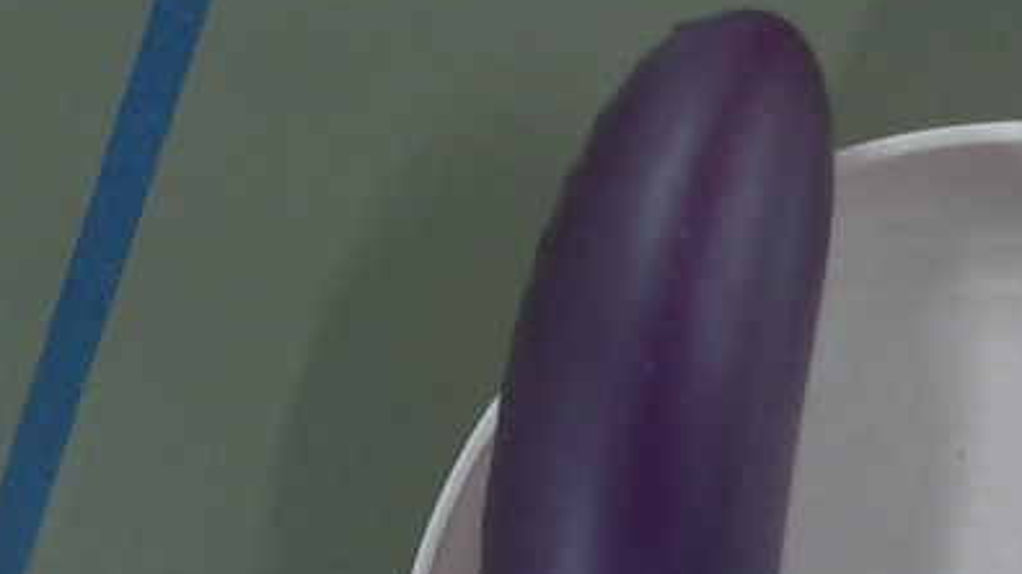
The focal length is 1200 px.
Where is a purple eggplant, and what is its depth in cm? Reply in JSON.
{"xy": [635, 508], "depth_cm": 14.2}
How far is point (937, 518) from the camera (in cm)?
20.6
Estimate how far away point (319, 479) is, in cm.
22.3
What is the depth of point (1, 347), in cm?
22.9
